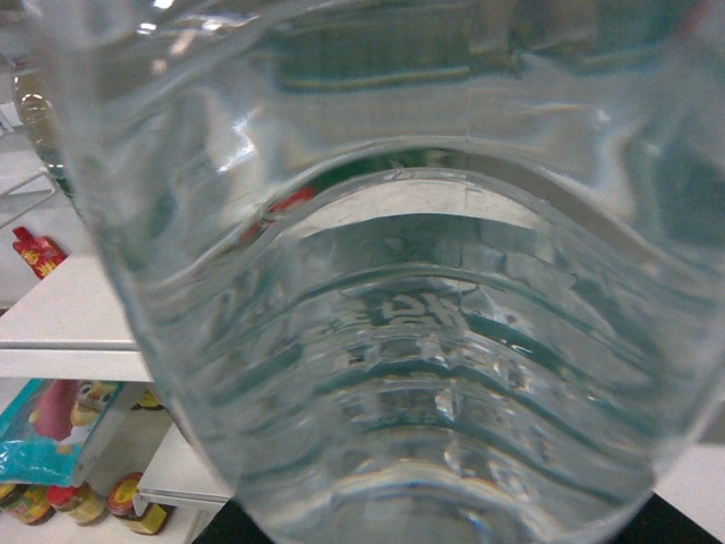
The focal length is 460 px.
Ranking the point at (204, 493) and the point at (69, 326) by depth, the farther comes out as the point at (204, 493).
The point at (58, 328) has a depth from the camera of 41.7 centimeters.
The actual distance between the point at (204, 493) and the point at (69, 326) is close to 30.2 centimeters.
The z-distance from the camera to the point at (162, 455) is 64.8 centimeters.
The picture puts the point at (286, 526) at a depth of 7.6 centimeters.
